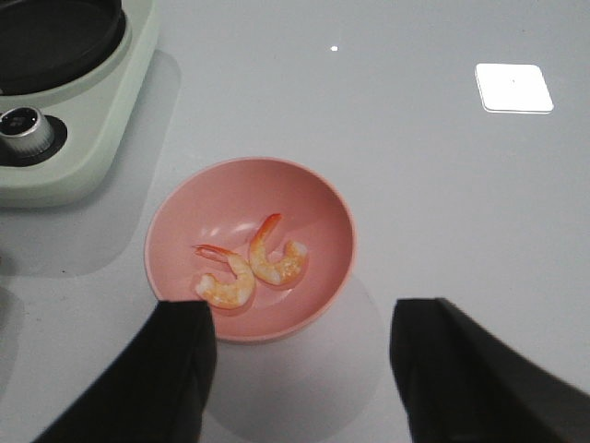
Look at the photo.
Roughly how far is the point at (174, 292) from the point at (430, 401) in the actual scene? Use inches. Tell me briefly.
The distance is about 9.2 inches.
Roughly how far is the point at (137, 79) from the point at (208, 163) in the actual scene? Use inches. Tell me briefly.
The distance is about 3.7 inches.
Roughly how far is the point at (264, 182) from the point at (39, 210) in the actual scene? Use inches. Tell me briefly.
The distance is about 7.6 inches.
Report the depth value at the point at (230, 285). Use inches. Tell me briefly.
Maybe 12.7 inches.
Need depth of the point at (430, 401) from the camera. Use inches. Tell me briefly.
Depth: 3.4 inches.
